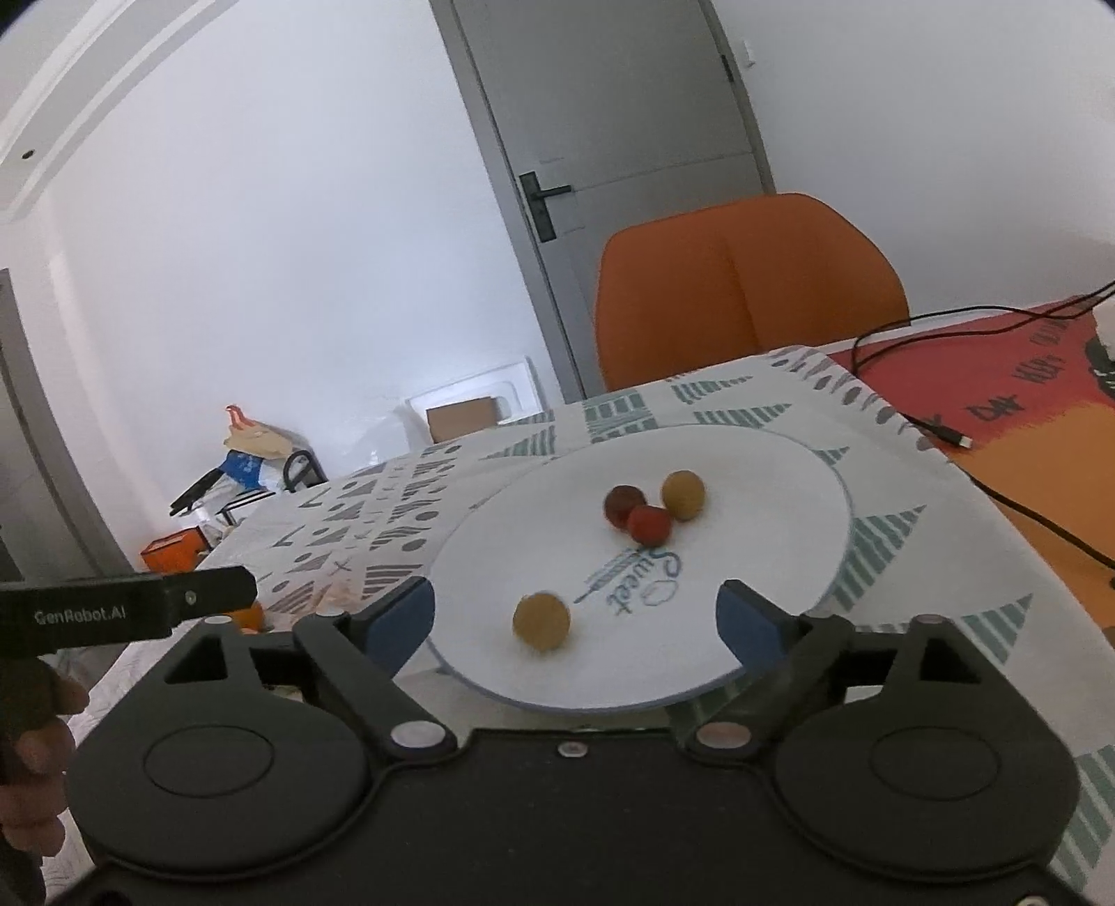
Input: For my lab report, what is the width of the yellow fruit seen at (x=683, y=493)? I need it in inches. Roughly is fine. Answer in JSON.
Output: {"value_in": 1}
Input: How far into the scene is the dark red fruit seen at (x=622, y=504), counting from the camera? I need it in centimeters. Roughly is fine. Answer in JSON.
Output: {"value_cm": 29}
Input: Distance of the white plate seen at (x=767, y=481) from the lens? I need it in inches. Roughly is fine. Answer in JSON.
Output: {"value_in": 10}
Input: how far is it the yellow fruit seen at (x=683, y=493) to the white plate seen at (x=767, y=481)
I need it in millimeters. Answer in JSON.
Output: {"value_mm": 46}
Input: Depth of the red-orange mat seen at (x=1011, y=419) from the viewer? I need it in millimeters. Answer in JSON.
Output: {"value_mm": 268}
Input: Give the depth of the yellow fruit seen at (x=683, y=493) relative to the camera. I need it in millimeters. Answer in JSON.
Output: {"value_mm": 277}
